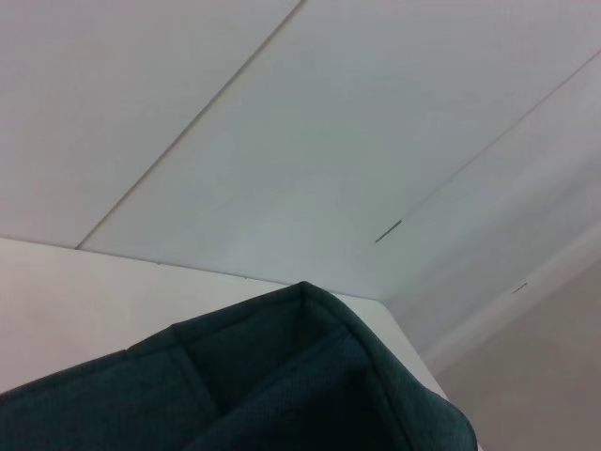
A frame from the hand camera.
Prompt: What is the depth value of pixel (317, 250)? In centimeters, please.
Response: 66.0 cm

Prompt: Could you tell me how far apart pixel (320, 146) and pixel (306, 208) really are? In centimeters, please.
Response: 9.1 cm

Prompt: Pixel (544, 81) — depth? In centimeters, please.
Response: 58.7 cm

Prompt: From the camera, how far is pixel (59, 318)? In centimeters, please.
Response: 39.8 cm

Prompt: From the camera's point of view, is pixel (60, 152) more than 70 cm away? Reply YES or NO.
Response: NO

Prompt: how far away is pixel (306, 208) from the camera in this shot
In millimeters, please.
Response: 571 mm

